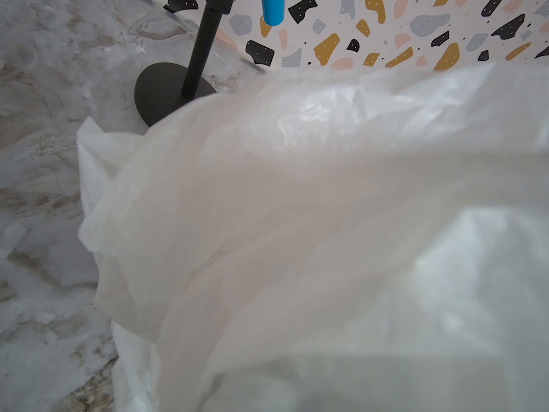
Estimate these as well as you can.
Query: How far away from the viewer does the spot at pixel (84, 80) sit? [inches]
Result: 9.8 in
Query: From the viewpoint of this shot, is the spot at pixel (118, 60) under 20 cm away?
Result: no
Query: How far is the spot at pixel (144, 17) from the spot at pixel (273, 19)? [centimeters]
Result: 21.7 cm
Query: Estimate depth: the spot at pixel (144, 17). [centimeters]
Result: 32.9 cm
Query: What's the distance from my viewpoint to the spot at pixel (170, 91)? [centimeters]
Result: 28.6 cm
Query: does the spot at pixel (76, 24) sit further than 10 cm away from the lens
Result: yes
